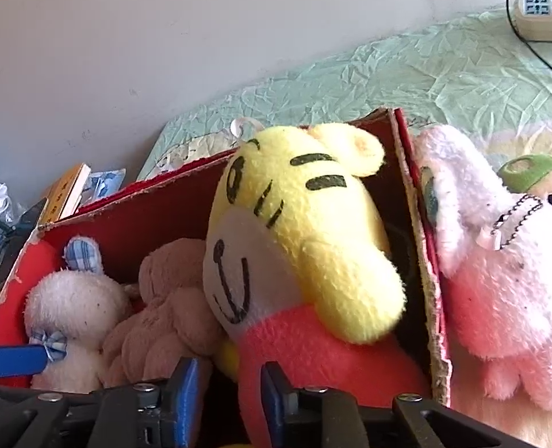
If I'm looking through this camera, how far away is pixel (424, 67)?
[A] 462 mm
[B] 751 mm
A

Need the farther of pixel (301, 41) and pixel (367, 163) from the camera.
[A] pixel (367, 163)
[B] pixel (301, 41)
B

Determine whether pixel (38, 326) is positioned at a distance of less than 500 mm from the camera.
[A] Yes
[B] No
A

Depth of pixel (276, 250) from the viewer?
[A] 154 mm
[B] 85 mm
A

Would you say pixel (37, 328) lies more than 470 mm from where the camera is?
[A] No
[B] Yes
A

